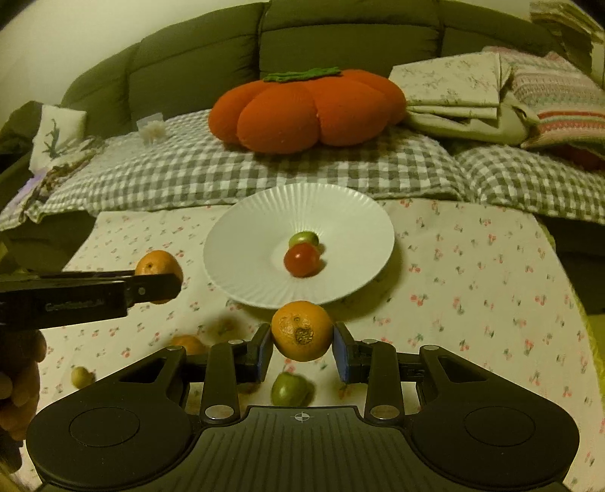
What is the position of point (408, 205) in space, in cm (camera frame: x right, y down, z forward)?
(14.2, -7.7, 36.0)

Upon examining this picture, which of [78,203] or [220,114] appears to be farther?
[78,203]

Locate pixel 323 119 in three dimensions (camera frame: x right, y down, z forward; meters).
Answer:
(0.028, -0.204, 0.369)

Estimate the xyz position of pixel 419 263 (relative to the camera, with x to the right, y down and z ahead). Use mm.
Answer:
(133, 2, 305)

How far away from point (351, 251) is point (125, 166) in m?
0.518

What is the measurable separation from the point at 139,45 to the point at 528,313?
4.803 ft

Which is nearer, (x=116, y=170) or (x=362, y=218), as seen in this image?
(x=362, y=218)

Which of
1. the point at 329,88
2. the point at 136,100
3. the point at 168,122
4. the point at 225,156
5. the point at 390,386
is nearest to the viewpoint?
the point at 390,386

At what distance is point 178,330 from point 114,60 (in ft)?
4.316

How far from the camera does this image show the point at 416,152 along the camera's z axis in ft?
1.369

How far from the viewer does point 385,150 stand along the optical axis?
421mm

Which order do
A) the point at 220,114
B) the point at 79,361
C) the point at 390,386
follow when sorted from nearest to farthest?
1. the point at 390,386
2. the point at 79,361
3. the point at 220,114

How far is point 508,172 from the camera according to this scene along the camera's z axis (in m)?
0.359

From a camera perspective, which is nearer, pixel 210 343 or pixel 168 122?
pixel 210 343

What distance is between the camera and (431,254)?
1.028 ft

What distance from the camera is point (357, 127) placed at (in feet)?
1.224

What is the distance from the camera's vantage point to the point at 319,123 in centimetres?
37.2

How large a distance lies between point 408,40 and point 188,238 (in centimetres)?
81.1

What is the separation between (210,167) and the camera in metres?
0.442

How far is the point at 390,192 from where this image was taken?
378 millimetres

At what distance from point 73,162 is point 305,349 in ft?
3.487

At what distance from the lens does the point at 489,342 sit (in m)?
0.218

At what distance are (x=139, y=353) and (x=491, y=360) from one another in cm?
35.3
